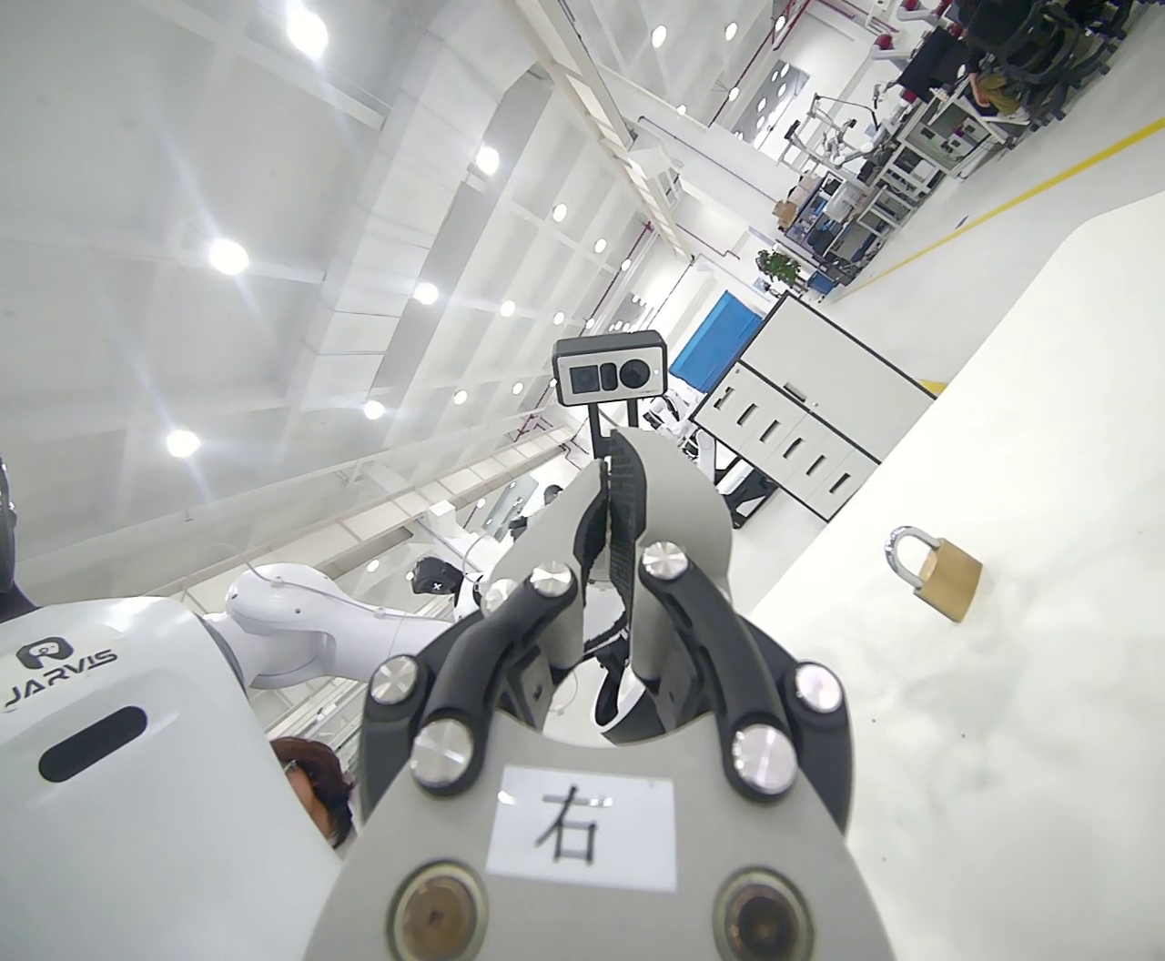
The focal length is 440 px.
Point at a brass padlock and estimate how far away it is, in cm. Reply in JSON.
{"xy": [948, 579], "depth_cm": 27.8}
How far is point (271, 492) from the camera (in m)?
4.533
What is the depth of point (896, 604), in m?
0.341
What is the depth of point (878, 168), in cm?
550.1
